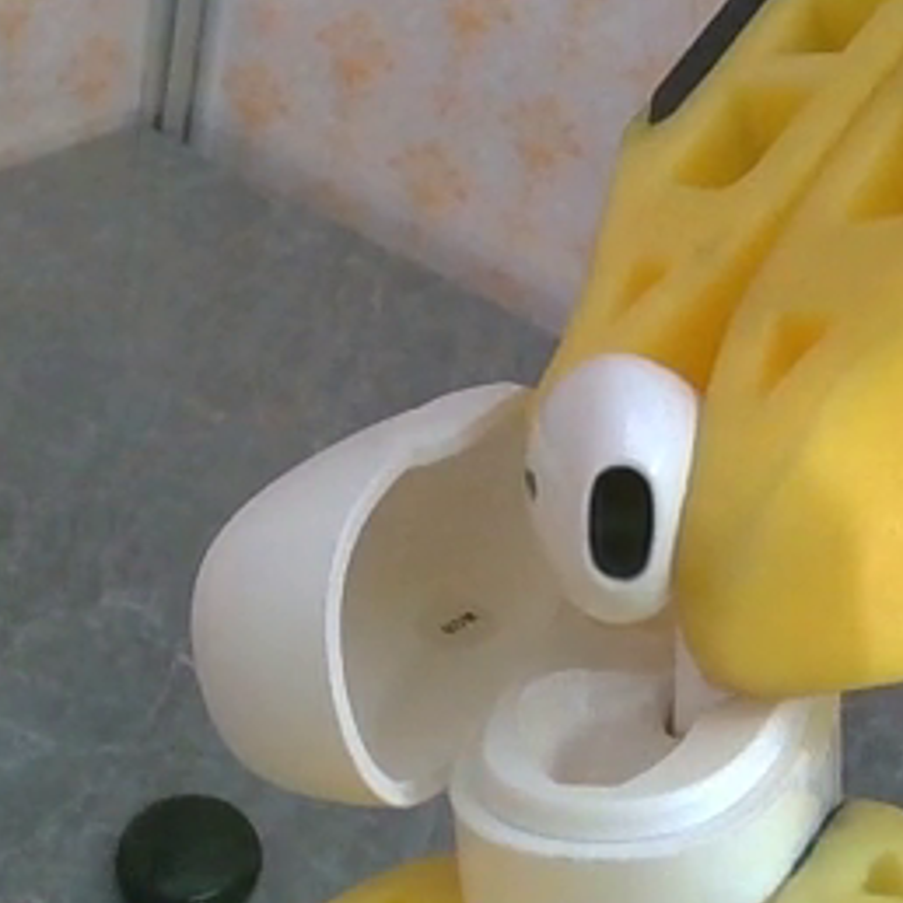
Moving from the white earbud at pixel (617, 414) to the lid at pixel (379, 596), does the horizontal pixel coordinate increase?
no

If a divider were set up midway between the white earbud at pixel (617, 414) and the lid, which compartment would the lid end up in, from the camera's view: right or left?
left

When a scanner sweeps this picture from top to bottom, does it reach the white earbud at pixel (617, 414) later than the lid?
no

